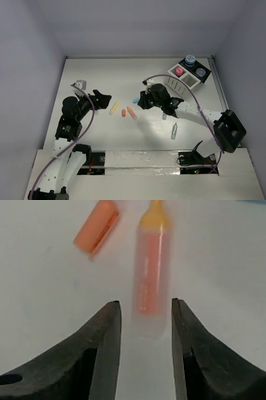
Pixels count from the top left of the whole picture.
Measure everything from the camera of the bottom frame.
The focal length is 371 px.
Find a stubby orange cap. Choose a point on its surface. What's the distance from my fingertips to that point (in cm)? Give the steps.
Where the fingertips would meet: at (145, 308), depth ≈ 14.9 cm
Stubby orange cap: at (98, 225), depth ≈ 25.7 cm
Forward = object depth - fingertip depth = 25.7 - 14.9 = 10.8 cm
Right of the fingertips ≈ -3.7 cm
Down from the fingertips ≈ -4.3 cm
Distance = sqrt(forward^2 + right^2 + down^2) = sqrt(10.8^2 + (-3.7)^2 + (-4.3)^2) = 12.2 cm
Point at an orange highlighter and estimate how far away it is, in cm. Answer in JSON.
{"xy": [152, 259], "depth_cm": 25.2}
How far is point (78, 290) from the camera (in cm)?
27.9
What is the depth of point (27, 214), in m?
0.297
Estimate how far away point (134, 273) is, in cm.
26.6
